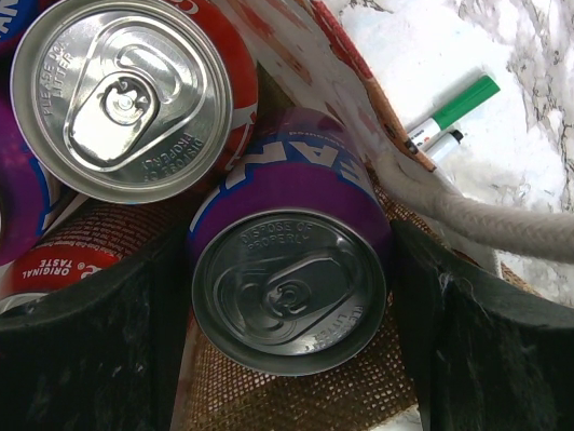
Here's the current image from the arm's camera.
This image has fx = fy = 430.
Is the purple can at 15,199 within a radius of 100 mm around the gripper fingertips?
Yes
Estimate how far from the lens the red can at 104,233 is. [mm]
Approximately 136 mm.
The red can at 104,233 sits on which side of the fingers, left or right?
From what I can see, left.
